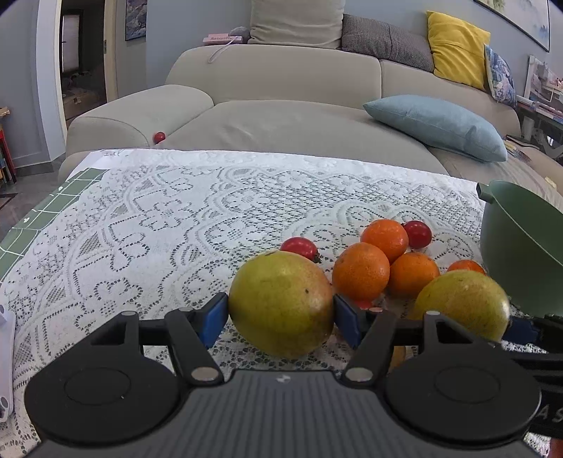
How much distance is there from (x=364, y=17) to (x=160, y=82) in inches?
45.36

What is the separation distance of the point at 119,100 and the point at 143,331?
2.787 feet

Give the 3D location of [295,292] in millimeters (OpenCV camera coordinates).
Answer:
(6, 28, 129)

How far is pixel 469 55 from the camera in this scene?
2.869 ft

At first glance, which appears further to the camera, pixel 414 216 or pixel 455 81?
pixel 455 81

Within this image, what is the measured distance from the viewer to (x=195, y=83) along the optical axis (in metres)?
1.001

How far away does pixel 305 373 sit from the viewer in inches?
2.39

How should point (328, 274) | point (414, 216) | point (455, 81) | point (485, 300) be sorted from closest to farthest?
point (485, 300), point (328, 274), point (414, 216), point (455, 81)

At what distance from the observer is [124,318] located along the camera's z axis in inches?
3.25

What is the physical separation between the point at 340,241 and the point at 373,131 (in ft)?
1.628

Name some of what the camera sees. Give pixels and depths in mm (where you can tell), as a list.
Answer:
- reddish blush (318, 280): 138 mm
- blue cushion (436, 126): 595 mm
- red fruit (159, 136): 586 mm
- beige sofa (281, 116): 660 mm
- lace tablecloth (176, 229)

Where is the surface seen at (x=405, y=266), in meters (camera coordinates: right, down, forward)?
(0.094, 0.024, 0.186)

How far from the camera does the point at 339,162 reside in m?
0.442

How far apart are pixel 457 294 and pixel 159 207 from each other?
31.7 centimetres

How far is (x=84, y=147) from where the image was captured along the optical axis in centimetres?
53.9

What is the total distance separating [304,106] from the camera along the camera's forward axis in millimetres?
787

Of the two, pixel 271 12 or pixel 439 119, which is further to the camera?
pixel 271 12

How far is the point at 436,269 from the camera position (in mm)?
182
